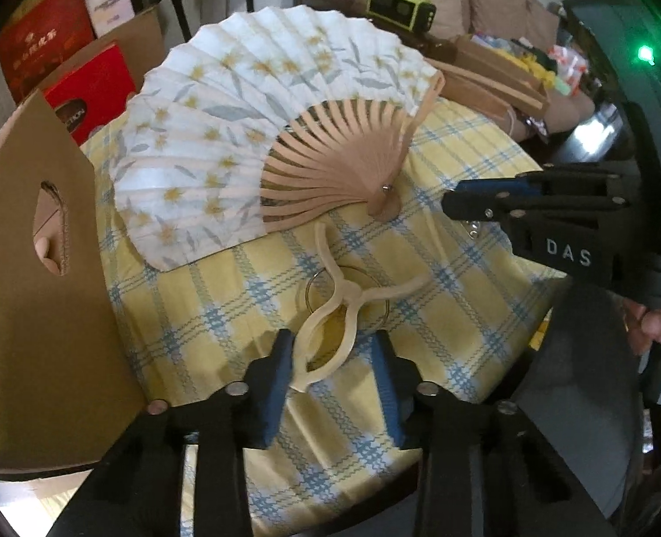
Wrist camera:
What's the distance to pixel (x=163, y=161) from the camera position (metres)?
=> 0.133 metres.
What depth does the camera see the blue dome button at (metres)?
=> Blue dome button not found.
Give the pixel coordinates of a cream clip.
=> (x=334, y=319)
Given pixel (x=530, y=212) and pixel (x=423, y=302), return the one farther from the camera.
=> Pixel (x=423, y=302).
